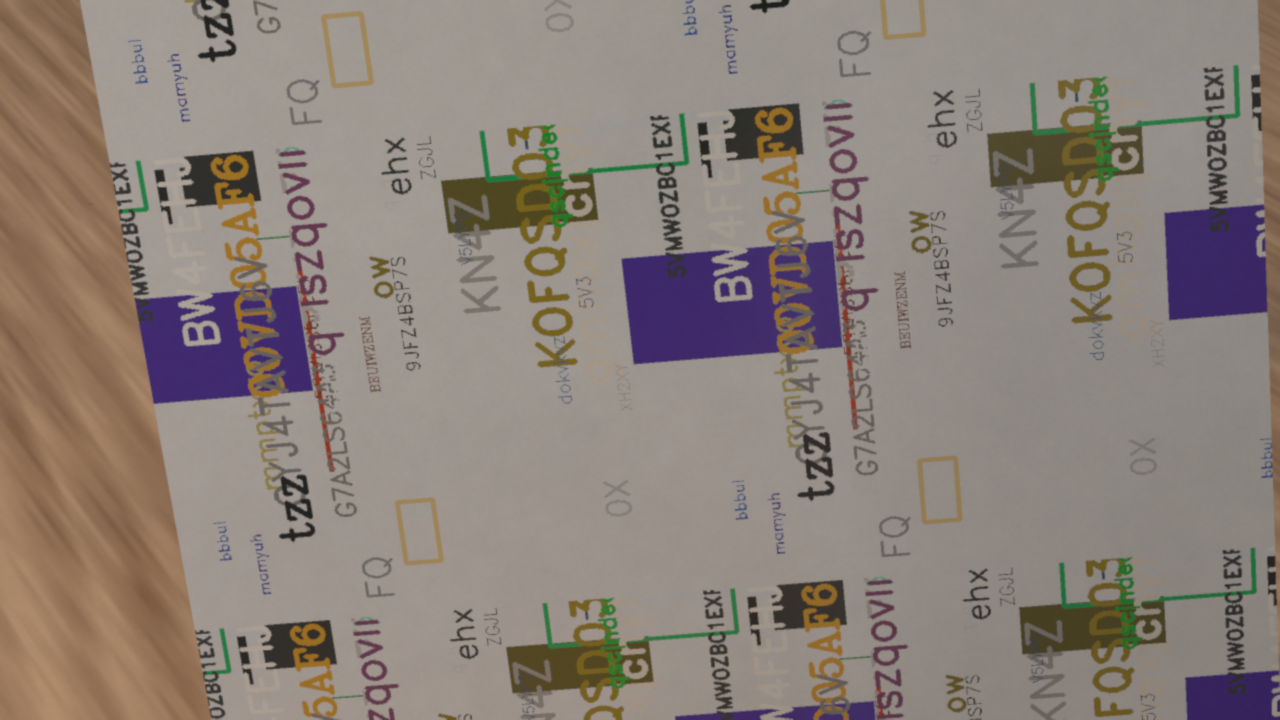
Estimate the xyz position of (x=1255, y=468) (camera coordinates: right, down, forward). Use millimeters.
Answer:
(107, 19, 651)

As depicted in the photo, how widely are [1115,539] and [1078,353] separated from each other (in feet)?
0.123

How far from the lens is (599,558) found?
26.06 inches

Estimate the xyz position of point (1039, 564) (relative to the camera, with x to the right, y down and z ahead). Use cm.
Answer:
(7.0, 3.6, 66.0)

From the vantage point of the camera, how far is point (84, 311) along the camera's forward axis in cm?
110.5

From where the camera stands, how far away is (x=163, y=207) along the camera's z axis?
2.077 feet

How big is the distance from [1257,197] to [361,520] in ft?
0.541

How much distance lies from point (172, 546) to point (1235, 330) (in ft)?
1.322

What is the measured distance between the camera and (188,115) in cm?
62.5

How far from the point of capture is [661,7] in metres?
0.615

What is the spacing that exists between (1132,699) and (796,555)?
0.221 ft

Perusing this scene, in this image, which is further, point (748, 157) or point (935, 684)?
point (935, 684)

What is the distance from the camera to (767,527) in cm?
65.8

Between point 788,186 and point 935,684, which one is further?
point 935,684

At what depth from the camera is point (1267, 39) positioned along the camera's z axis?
1.195 meters

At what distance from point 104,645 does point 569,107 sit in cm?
34.8

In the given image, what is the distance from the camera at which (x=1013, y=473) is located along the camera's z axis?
2.140ft

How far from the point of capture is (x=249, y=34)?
0.618 meters

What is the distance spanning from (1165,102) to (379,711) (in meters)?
0.180

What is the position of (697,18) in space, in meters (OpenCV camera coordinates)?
(0.009, -0.056, 0.615)
